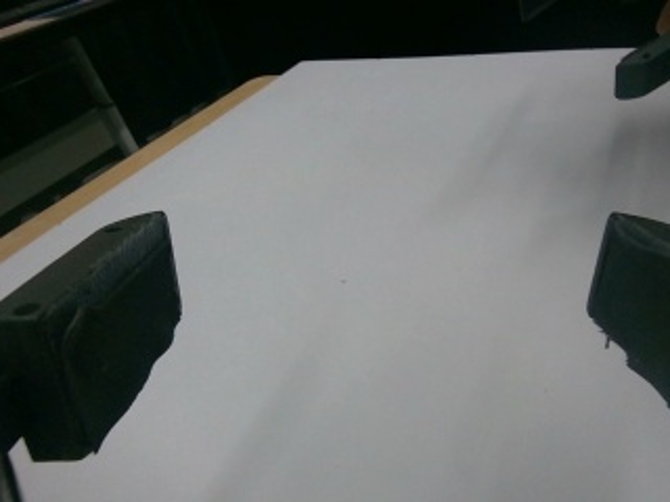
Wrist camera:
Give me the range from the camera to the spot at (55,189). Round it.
1.67 m
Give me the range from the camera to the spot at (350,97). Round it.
0.51 m
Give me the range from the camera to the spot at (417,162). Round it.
0.37 m
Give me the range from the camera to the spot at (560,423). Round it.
0.18 m
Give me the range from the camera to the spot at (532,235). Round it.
0.27 m
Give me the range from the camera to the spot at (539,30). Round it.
0.96 m
